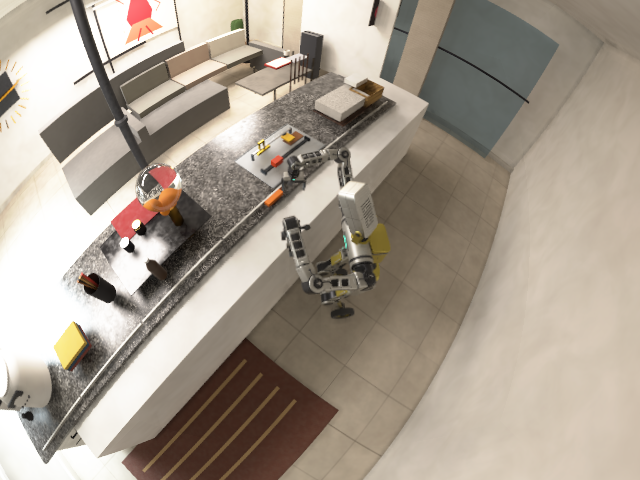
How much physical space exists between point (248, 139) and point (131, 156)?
188.3 cm

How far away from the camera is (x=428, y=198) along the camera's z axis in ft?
10.222

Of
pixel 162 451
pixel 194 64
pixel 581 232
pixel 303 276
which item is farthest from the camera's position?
pixel 194 64

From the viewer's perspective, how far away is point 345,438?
1.824 metres

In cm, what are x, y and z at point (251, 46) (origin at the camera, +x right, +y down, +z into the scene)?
(-124.6, -352.0, 386.2)

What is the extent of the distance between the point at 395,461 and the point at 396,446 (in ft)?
0.619

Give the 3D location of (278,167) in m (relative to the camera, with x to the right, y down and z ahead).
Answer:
(-0.302, -0.527, 1.878)

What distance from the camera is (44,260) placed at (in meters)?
2.135

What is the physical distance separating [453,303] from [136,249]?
282.9cm

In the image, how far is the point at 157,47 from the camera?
11.769 ft

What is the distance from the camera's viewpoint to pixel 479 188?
3347 millimetres

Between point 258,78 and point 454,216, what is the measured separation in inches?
125.43

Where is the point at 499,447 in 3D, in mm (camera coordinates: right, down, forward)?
(907, 1049, 838)

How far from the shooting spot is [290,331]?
2235mm

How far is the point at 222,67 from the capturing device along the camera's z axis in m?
3.430

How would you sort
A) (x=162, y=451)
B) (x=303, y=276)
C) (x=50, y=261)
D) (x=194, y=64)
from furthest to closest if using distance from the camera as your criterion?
(x=194, y=64)
(x=50, y=261)
(x=162, y=451)
(x=303, y=276)

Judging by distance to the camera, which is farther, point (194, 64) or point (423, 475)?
point (194, 64)

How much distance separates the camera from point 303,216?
1.756 metres

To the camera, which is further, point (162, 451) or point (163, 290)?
point (162, 451)

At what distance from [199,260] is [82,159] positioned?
2896mm

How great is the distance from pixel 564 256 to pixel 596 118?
1.610 metres

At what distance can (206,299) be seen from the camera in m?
1.429

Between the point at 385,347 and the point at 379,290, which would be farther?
the point at 379,290
